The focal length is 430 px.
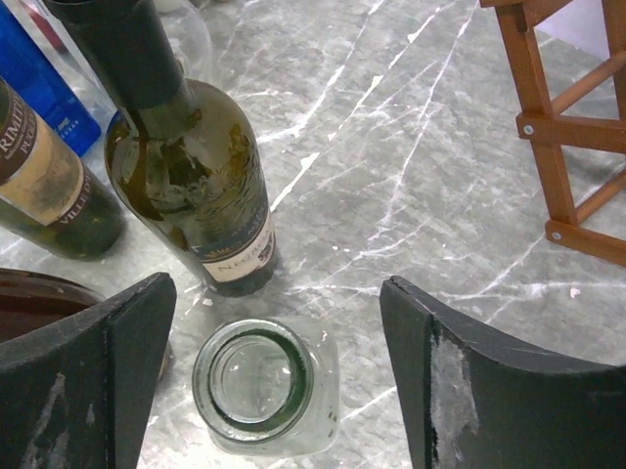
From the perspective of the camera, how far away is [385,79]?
450 mm

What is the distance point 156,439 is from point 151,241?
166 mm

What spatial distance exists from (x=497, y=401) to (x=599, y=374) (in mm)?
24

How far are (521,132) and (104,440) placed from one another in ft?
1.134

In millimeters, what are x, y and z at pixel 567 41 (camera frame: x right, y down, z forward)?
(275, -209, 468)

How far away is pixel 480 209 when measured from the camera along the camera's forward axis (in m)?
0.400

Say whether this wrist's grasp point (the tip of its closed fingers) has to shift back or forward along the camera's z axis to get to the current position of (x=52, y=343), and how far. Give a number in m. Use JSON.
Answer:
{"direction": "back", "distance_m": 0.067}

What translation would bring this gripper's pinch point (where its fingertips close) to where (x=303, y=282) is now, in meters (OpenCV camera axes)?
(0.004, 0.024, 0.223)

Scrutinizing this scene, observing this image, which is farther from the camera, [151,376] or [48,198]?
[48,198]

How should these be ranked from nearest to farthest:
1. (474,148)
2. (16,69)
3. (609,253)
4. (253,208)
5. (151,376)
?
(151,376) → (253,208) → (16,69) → (609,253) → (474,148)

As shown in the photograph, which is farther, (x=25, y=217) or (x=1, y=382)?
(x=25, y=217)

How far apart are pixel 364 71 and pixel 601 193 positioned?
253 millimetres

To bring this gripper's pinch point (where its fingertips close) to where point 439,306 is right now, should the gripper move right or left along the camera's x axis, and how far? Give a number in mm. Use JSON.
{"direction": "right", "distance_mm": 45}

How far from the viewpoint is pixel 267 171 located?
41.0 cm

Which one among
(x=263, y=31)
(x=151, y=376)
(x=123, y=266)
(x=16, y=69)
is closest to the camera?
(x=151, y=376)

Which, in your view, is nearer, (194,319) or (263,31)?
(194,319)

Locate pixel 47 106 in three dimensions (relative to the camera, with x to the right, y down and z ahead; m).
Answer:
(-0.226, -0.109, 0.347)

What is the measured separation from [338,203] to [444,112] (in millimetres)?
150

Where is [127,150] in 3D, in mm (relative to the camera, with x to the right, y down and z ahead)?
(-81, -37, 181)

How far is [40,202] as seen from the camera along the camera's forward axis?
274 millimetres

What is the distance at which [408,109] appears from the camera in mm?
437

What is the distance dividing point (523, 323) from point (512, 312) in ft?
0.042

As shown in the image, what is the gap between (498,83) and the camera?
45.0 cm

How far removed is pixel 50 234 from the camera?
1.008ft

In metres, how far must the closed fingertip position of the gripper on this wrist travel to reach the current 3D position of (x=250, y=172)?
0.083

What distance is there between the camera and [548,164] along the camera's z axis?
1.141 ft

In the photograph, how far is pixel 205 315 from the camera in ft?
1.183
